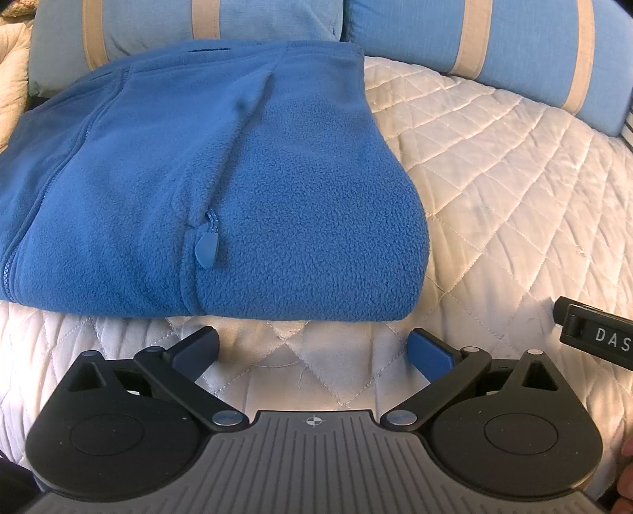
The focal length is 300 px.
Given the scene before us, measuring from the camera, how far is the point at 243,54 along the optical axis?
8.31 inches

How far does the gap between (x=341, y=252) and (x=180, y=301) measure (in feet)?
0.238

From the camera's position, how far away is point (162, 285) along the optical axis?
0.372 feet

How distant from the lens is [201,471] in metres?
0.043

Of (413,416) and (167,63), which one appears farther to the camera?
(167,63)

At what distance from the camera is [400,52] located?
0.326m

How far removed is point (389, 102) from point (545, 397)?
254 millimetres

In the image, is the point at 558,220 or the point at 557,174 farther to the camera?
the point at 557,174

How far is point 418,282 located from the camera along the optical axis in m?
0.117

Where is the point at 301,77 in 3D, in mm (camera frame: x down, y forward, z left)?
(-137, 181, 13)

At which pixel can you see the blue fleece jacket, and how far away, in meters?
(205, 189), 0.122 meters

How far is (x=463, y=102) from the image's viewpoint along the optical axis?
9.63 inches

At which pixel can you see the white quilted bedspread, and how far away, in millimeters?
[494,178], 178 millimeters

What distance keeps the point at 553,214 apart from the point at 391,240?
0.496ft

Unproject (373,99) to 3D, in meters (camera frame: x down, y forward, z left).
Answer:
(-0.150, 0.231, -0.050)

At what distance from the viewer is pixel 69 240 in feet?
0.366

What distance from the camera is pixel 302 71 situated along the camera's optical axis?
0.614 ft

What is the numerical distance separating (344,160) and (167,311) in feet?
0.368

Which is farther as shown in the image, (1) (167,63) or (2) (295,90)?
(1) (167,63)
